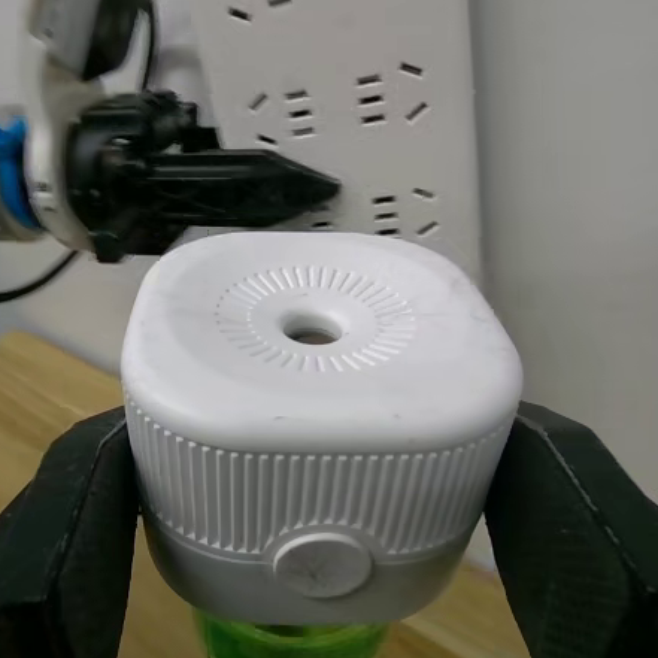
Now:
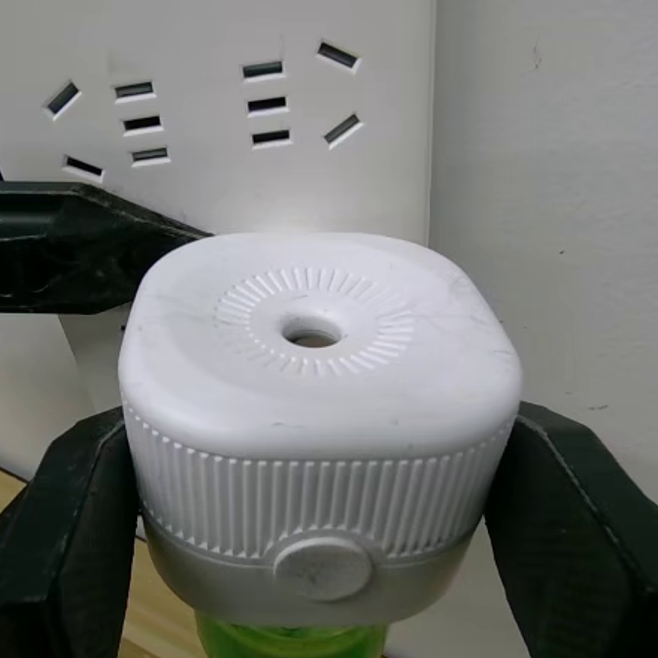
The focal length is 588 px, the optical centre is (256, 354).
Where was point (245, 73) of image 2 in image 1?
[358, 82]
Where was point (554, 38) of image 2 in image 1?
[553, 53]
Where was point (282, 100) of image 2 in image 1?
[380, 97]
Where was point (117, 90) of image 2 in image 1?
[286, 95]
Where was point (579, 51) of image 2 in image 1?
[570, 60]
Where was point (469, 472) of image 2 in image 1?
on the gripper
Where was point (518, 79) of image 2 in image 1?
[533, 80]
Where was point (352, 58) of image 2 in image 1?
[420, 70]
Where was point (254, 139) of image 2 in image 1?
[363, 120]
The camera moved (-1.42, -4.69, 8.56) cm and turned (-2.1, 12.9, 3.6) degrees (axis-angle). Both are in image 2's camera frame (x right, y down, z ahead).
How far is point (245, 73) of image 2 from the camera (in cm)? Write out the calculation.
Same point in image 1: (358, 82)
Lens distortion: small
With the camera's turn undone = (358, 82) rotated by (2.1, -12.9, -3.6) degrees = (207, 57)
Parallax in x = 207 - 245 = -38 px
Pixels from centre = 207 - 256 = -49 px
Depth = (focal length * move right - pixels from centre * move ahead) / parallax = (588 * (-1.42) - (-49) * 8.56) / (-38) = (-834.96 - (-419.44)) / (-38) = -415.52 / (-38) = 10.9 cm
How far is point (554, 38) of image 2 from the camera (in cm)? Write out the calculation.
Same point in image 1: (553, 53)
Lens distortion: too large to triangulate
Estimated depth: about 12.0 cm
